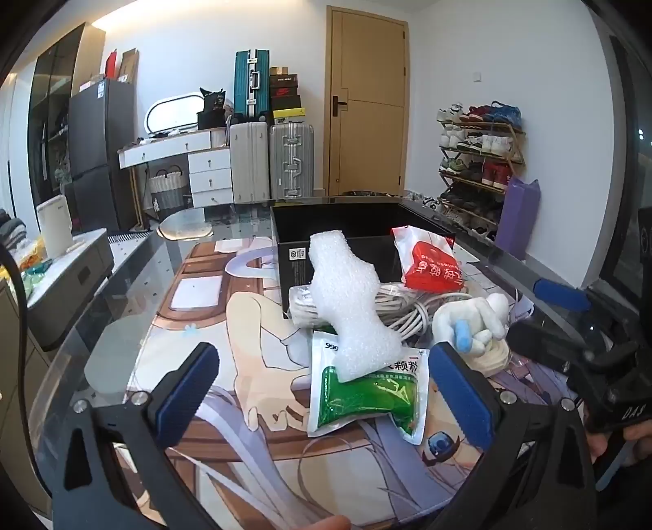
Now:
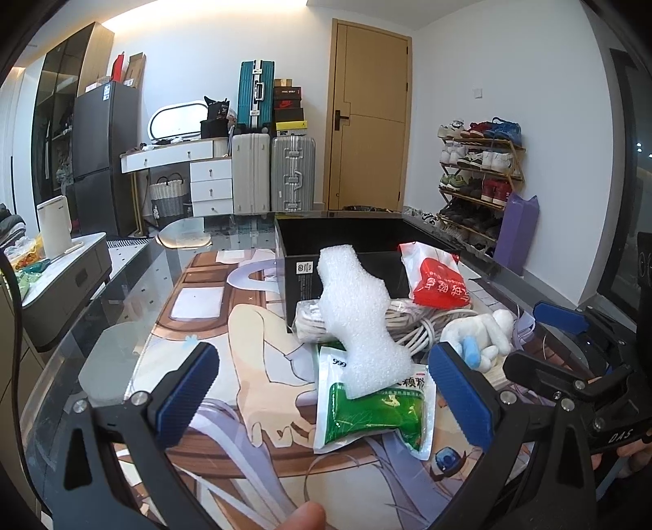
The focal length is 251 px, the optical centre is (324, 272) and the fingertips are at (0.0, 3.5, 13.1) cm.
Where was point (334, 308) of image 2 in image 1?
[324, 293]
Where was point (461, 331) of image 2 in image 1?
[452, 315]
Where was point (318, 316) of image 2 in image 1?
[310, 301]
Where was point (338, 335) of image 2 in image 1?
[329, 319]
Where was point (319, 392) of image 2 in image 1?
[313, 376]
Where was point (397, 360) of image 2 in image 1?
[386, 343]
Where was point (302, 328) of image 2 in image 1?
[296, 313]
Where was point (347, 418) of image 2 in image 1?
[339, 401]
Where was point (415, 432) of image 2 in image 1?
[407, 416]
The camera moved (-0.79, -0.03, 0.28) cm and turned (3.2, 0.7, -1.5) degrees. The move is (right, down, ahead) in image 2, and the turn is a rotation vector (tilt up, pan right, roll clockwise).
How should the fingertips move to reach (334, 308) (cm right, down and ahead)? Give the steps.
Match in image 1: (324, 293)
Lens distortion: small
Corrected for the turn = (324, 293) rotated by (-3.2, -0.7, 1.5) degrees = (320, 307)
Shift in x = 320 - 334 = -14 px
Pixels from centre = 320 - 324 = -4 px
Depth = (focal length * move right - pixels from centre * move ahead) / shift = (251 * (-0.79) - (-4) * 0.28) / (-14) = (-198.29 - (-1.12)) / (-14) = -197.17 / (-14) = 14.1 cm
Right of the camera = (x - centre x) * depth / focal length = (334 - 324) * 14.1 / 251 = 0.6 cm
Down from the camera = (y - centre y) * depth / focal length = (308 - 272) * 14.1 / 251 = 2.0 cm
Offset = (right, down, depth) - fingertips = (0.6, 2.0, 14.1) - (0.0, 3.5, 13.1) = (0.6, -1.5, 1.0) cm
If I closed now, would that point be between the fingertips? maybe
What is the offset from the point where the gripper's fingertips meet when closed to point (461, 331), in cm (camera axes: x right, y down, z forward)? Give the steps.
Match in image 1: (452, 315)
Lens distortion: too large to triangulate
Depth by eye ~ 14.0 cm
Right of the camera ~ 8.8 cm
Down from the camera ~ 3.8 cm
Offset = (right, down, depth) - fingertips = (8.8, 3.8, 14.0) - (0.0, 3.5, 13.1) = (8.8, 0.3, 0.9) cm
If I closed now, would that point be between the fingertips? no
